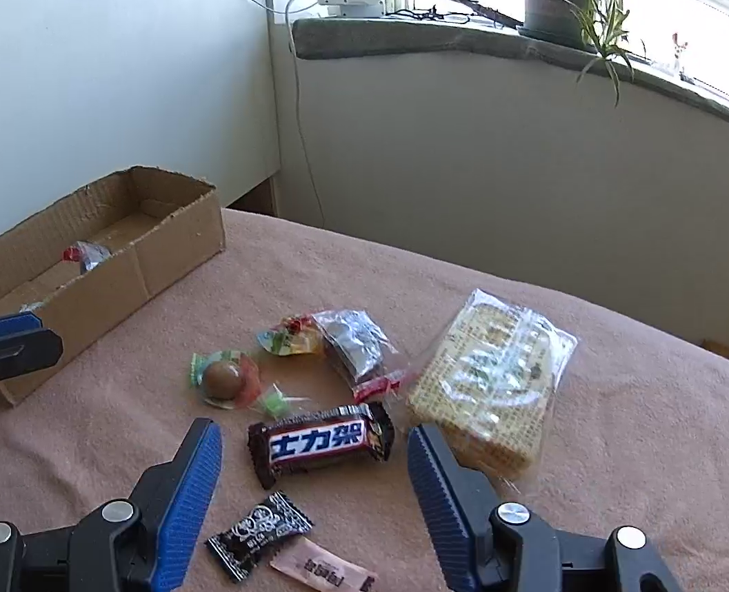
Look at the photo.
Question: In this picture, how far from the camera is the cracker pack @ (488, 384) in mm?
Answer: 224 mm

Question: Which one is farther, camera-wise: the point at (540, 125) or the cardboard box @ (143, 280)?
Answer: The point at (540, 125)

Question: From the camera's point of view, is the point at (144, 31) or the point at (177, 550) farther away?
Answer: The point at (144, 31)

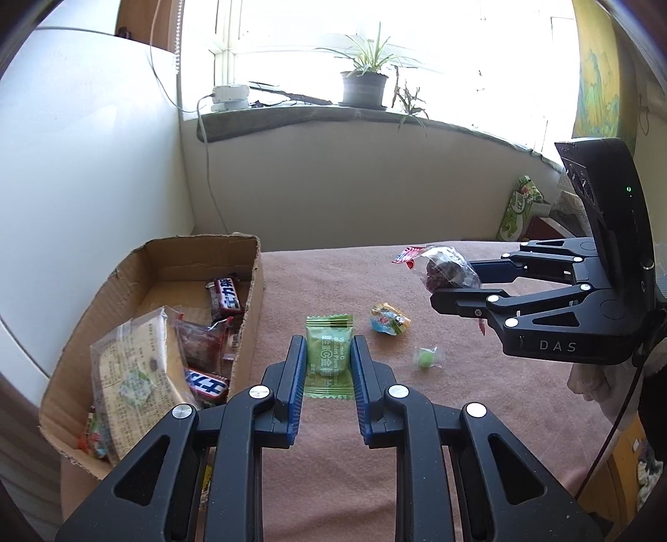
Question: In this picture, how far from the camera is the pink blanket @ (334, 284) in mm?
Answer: 306 mm

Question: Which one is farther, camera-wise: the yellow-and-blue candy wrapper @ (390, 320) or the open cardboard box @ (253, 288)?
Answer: The yellow-and-blue candy wrapper

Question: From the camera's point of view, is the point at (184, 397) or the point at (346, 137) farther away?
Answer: The point at (346, 137)

